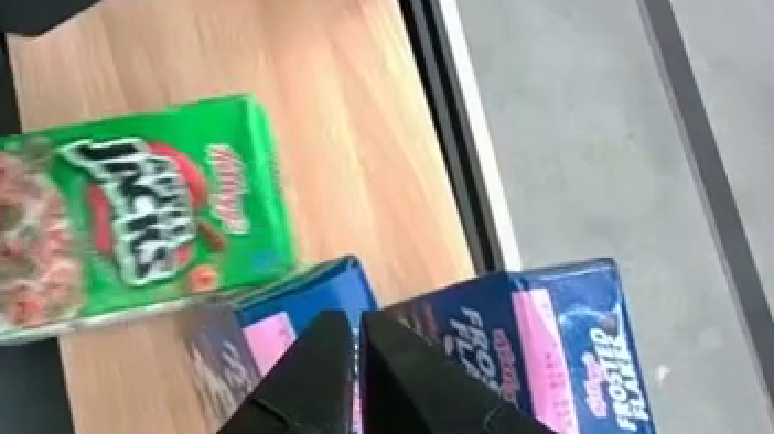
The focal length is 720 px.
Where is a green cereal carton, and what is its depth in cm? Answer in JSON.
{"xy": [131, 199], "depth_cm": 25.6}
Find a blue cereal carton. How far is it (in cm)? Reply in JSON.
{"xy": [532, 329], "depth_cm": 21.9}
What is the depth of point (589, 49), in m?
1.562
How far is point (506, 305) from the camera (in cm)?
22.4
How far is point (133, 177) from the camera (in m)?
0.258
